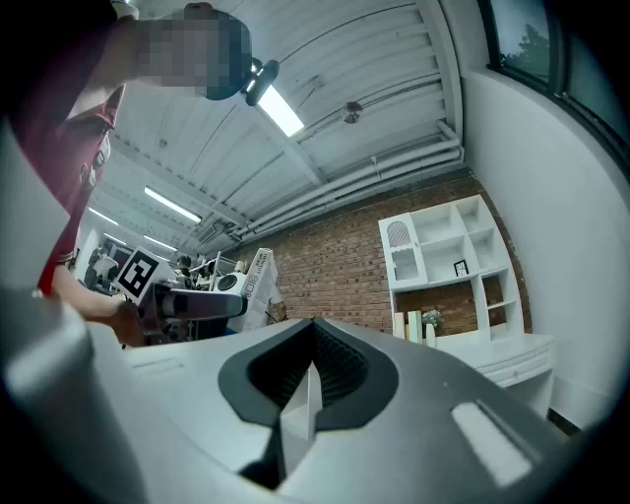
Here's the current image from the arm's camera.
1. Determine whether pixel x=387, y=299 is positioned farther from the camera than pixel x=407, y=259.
Yes.
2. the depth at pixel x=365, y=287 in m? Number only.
1.52
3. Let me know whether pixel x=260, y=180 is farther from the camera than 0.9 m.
Yes.
